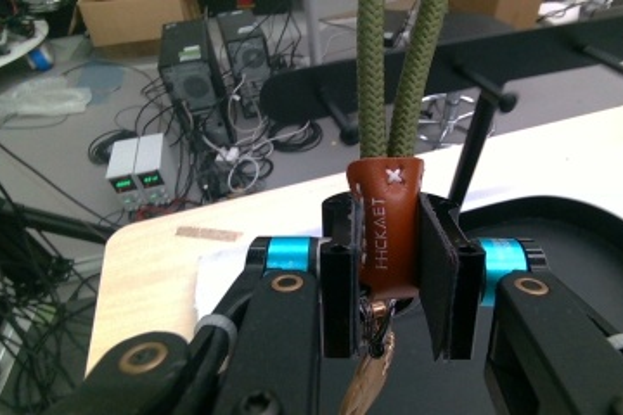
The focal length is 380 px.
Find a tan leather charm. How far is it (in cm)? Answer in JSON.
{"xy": [385, 177], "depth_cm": 8.6}
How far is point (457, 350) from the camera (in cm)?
7.7
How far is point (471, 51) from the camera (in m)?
0.17
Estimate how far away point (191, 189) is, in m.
1.41
